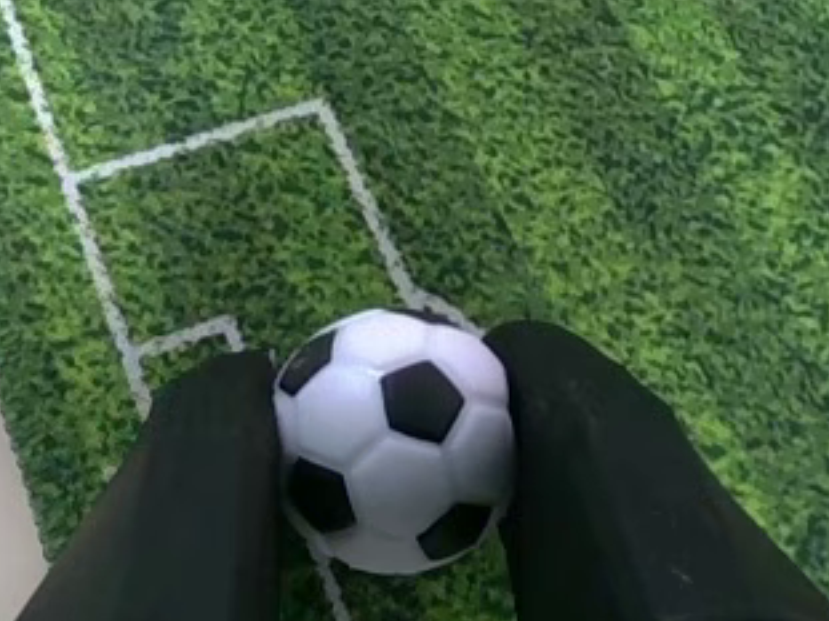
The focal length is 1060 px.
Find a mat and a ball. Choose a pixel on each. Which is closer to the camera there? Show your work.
Mat: at (619, 3), depth ≈ 13.2 cm
Ball: at (395, 438), depth ≈ 8.4 cm
Compare the depths: 8.4 < 13.2
Answer: ball
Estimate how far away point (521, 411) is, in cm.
8.4
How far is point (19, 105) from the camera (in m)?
0.12
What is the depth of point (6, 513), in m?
0.11
